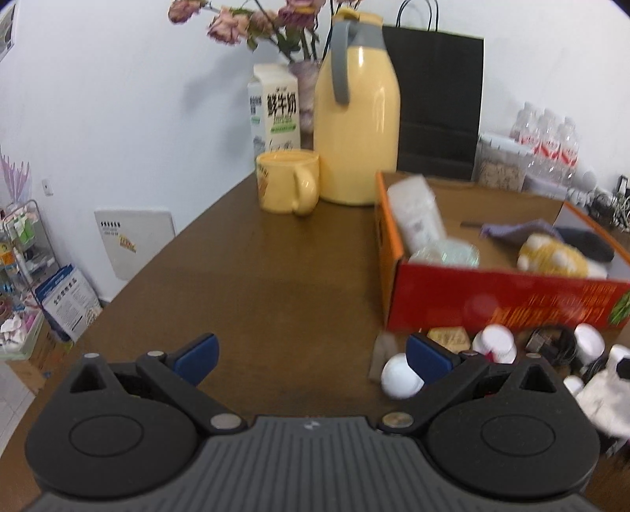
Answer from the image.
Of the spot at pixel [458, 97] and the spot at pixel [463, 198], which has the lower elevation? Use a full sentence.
Of the spot at pixel [458, 97] and the spot at pixel [463, 198], the spot at pixel [463, 198] is lower.
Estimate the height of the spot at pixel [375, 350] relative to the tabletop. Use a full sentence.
Measured up from the tabletop, the spot at pixel [375, 350] is at 0mm.
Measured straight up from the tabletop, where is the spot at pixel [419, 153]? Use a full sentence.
Measured up from the tabletop, the spot at pixel [419, 153] is at 63mm.
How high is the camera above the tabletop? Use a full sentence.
The camera is 181mm above the tabletop.
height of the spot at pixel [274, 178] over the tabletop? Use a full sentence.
Relative to the tabletop, the height of the spot at pixel [274, 178] is 55mm.
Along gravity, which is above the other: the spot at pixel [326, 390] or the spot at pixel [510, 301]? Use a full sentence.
Of the spot at pixel [326, 390] and the spot at pixel [510, 301], the spot at pixel [510, 301] is higher.
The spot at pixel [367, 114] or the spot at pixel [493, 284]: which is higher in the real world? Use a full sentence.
The one that's higher is the spot at pixel [367, 114].
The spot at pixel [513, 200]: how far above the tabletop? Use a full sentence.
Measured up from the tabletop, the spot at pixel [513, 200] is at 51mm.
